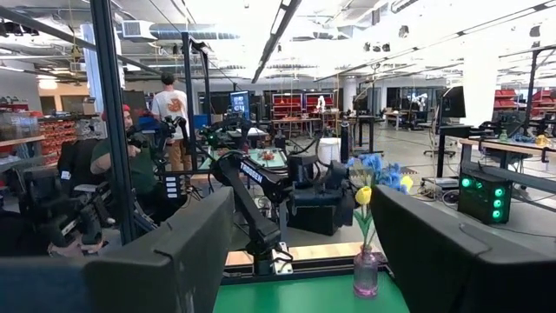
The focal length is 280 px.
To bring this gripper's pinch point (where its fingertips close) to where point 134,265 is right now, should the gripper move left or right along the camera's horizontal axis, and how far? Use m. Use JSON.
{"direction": "left", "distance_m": 0.033}

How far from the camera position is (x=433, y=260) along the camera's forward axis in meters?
0.073

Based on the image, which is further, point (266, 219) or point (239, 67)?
point (239, 67)

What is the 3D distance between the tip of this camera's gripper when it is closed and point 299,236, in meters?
2.865

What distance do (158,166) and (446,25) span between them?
4510mm

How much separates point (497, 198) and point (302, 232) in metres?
2.039

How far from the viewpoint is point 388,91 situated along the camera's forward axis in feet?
17.126

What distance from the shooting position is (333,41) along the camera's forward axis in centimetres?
507.3

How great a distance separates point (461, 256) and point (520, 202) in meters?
4.403

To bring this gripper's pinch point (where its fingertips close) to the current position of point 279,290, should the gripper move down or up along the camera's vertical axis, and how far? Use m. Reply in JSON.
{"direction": "down", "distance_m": 0.362}

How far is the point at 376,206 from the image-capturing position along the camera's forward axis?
0.358 feet

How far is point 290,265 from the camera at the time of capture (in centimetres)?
85.2

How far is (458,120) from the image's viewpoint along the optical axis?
140.04 inches

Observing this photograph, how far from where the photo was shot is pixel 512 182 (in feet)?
9.521

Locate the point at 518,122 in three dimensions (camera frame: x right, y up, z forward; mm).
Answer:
(2829, 372, 3270)

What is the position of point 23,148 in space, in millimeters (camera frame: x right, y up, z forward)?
(-3135, 71, 3462)

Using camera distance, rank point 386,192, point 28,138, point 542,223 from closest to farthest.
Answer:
1. point 386,192
2. point 542,223
3. point 28,138

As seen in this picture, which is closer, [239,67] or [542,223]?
[542,223]

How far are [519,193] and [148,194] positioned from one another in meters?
3.886

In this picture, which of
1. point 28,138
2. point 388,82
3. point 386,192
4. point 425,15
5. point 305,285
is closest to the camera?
point 386,192

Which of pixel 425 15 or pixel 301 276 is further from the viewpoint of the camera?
pixel 425 15

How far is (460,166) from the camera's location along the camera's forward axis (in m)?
3.408

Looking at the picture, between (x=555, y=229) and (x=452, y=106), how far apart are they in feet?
5.303

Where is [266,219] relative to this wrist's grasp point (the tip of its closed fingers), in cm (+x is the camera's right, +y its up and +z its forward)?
(-4.0, -17.3, 71.8)

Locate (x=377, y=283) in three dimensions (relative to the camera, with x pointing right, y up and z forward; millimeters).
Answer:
(269, -343, 747)

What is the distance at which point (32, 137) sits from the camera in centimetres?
347.9

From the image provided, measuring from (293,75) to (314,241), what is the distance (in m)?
3.420
